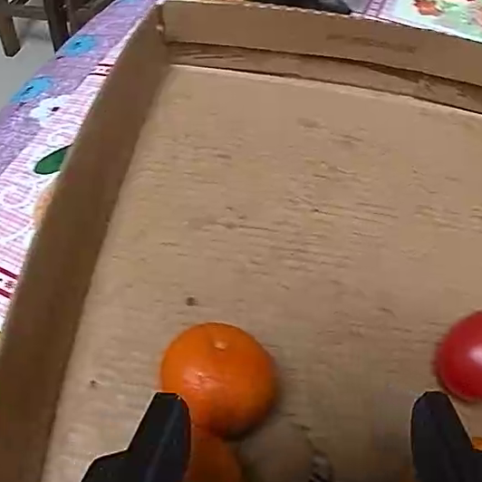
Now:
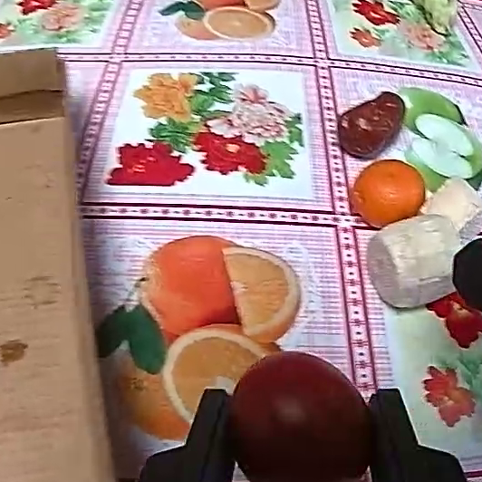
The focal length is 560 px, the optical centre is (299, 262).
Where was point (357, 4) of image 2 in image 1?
out of view
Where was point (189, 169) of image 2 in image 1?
out of view
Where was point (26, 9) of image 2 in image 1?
out of view
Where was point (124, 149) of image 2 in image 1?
out of view
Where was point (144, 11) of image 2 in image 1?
out of view
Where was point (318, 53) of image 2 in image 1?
out of view
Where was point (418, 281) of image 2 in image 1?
out of view
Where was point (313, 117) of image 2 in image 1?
out of view
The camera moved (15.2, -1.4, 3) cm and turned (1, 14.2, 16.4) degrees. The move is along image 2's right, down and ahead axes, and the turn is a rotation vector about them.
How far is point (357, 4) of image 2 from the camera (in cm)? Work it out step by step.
In image 1: out of view, so can't triangulate
Estimated depth ≈ 37.9 cm
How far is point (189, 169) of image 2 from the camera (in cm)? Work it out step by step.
In image 1: out of view, so can't triangulate
Estimated depth ≈ 25.7 cm
